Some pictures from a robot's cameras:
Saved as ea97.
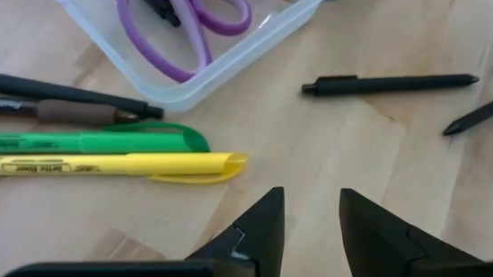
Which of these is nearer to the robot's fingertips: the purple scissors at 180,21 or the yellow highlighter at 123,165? The yellow highlighter is the closer one.
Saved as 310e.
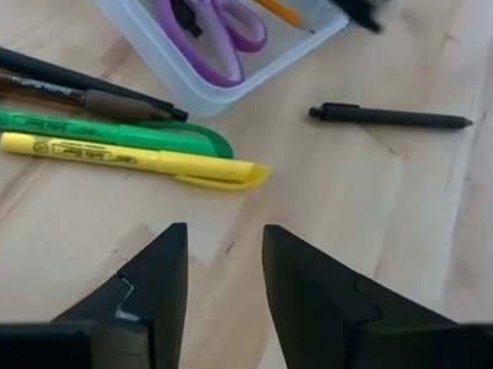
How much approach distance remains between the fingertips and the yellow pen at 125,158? 9.5 cm more.
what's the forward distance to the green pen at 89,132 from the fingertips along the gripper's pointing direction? 9.8 cm ahead.
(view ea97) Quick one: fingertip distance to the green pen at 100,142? 11.5 cm away.
